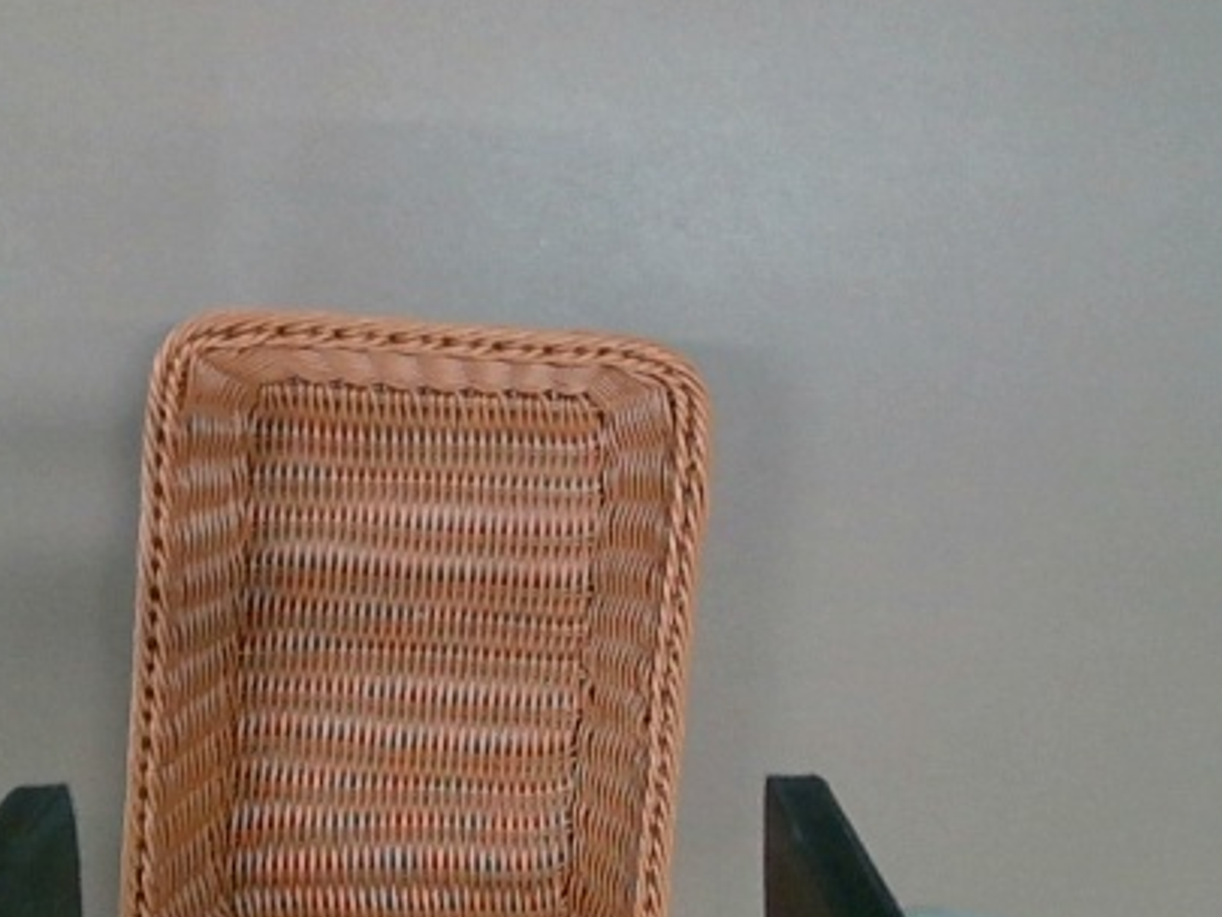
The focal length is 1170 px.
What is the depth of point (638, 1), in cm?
55.6
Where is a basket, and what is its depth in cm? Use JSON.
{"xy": [420, 550], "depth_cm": 56.8}
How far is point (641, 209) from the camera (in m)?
0.563
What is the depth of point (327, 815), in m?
0.576
